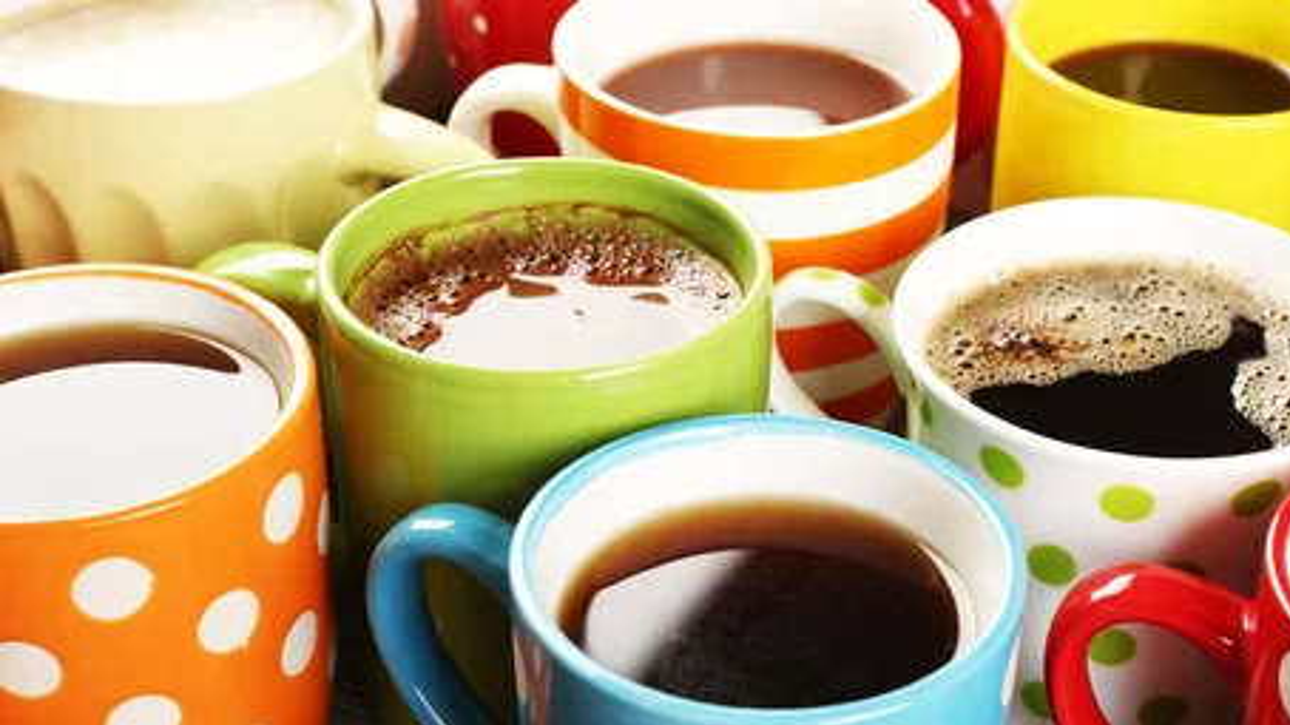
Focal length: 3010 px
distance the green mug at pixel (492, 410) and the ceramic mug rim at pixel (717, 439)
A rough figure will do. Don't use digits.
four centimetres
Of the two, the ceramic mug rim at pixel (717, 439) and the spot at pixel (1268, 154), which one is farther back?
the spot at pixel (1268, 154)
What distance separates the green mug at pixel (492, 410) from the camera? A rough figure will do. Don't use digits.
fifty-two centimetres
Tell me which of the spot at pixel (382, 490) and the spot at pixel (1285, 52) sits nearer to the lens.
the spot at pixel (382, 490)
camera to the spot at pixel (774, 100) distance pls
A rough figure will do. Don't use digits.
sixty-six centimetres
